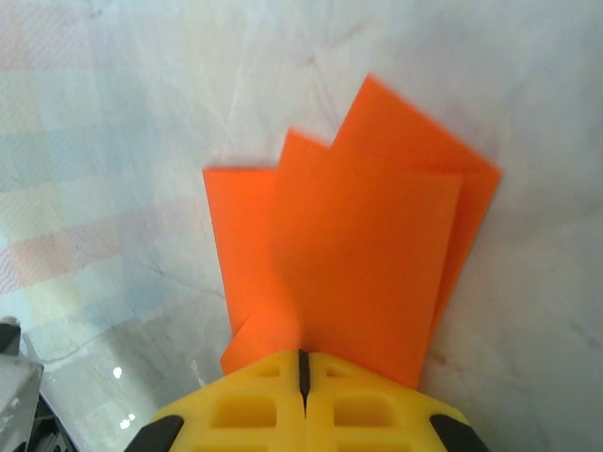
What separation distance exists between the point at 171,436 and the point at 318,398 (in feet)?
0.08

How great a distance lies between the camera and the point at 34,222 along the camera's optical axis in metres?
0.22

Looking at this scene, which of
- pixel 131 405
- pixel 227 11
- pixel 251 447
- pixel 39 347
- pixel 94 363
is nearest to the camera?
pixel 251 447

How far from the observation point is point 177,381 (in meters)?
0.15

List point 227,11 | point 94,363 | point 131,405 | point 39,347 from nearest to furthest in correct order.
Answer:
point 227,11 → point 131,405 → point 94,363 → point 39,347

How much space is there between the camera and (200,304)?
121 mm

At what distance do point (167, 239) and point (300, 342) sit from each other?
5.8 cm

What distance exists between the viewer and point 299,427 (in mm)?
60

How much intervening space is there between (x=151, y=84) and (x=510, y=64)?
0.09 metres

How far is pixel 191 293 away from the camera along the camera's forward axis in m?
0.12

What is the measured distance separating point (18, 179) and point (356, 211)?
22.1cm

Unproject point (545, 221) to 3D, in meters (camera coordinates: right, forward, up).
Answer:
(0.033, 0.053, 0.001)

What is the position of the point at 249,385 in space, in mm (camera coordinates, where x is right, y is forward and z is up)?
(-10, 73, -30)

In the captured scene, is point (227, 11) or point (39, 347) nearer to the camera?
point (227, 11)

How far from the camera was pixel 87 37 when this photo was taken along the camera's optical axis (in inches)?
4.64

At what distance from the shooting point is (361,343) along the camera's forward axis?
0.08m

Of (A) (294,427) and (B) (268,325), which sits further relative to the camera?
(B) (268,325)

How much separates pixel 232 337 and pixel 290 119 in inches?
2.67

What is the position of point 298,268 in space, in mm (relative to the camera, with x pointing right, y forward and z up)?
(-1, 83, -9)

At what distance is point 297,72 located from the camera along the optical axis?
0.235ft

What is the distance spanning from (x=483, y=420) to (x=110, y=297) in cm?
15.6

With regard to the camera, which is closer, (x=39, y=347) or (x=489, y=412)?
(x=489, y=412)

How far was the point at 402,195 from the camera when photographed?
64 mm
